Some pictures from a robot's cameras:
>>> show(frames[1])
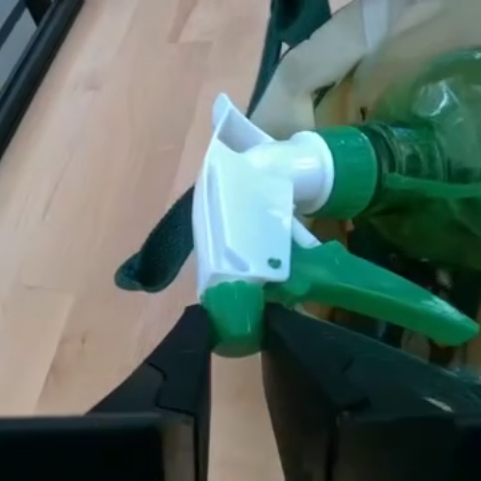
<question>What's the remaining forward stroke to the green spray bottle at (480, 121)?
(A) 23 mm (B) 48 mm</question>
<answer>(B) 48 mm</answer>
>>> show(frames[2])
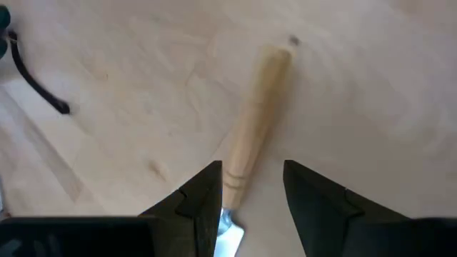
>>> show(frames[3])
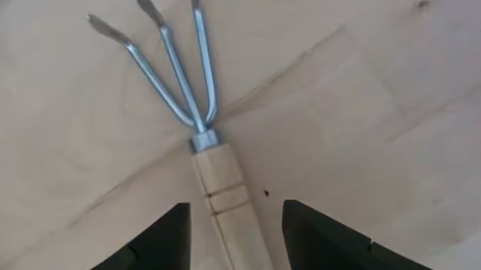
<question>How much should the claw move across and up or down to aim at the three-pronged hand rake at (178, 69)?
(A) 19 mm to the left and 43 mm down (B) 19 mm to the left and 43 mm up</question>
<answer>(B) 19 mm to the left and 43 mm up</answer>
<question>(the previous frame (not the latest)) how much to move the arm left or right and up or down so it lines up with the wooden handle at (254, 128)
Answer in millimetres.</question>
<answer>3 mm to the right and 10 mm up</answer>
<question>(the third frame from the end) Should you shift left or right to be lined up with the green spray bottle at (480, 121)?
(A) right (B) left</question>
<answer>(A) right</answer>
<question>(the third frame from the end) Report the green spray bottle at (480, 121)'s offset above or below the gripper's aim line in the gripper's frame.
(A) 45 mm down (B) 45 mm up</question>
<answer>(B) 45 mm up</answer>
